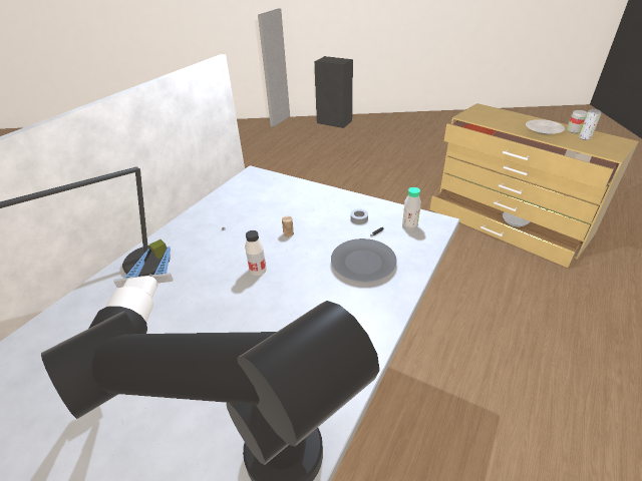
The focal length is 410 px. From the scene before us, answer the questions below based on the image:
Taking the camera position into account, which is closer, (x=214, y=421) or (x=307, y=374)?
(x=307, y=374)

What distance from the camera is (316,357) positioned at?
377 millimetres

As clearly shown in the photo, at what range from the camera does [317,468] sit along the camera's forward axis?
2.115 ft

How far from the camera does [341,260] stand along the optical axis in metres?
1.057

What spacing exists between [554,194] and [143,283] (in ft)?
6.589

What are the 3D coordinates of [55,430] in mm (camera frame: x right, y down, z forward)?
(-473, 339, 732)

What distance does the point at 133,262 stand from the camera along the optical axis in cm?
106.5

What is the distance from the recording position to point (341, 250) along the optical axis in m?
1.084

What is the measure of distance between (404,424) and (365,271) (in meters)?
0.745

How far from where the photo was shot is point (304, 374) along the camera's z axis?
366 millimetres

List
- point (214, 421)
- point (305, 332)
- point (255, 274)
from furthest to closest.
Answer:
1. point (255, 274)
2. point (214, 421)
3. point (305, 332)

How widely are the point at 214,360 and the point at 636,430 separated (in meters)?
1.638

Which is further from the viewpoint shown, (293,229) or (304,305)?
(293,229)

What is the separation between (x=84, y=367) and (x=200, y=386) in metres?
0.178

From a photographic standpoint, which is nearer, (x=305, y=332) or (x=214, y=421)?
(x=305, y=332)

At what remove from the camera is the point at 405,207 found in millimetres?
1121

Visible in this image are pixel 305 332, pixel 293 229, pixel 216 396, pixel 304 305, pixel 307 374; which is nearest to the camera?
pixel 307 374

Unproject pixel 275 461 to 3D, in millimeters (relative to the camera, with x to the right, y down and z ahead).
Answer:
(-69, 333, 618)

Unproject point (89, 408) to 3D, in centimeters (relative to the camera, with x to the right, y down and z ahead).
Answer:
(-29.3, 21.3, 52.1)

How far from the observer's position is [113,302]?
608 millimetres

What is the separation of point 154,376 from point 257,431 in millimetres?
157

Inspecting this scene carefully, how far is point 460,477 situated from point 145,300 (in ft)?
3.917

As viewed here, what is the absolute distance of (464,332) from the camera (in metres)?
1.771
